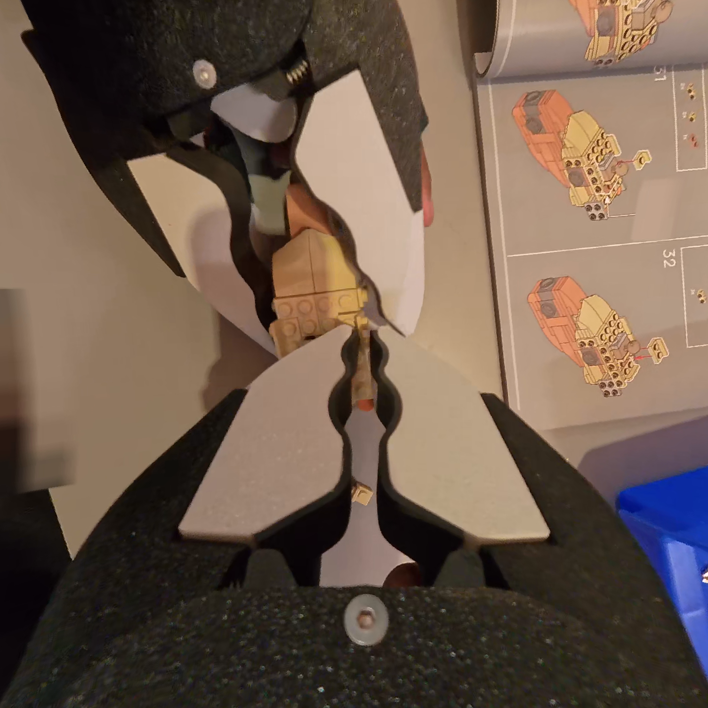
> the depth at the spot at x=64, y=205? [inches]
Around 7.4 in
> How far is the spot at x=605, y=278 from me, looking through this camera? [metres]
Around 0.199 m
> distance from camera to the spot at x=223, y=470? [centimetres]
Around 7.5 cm
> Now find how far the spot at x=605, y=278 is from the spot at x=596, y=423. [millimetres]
Around 79 mm
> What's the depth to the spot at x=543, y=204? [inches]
Around 7.7 in
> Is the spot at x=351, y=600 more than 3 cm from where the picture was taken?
Yes
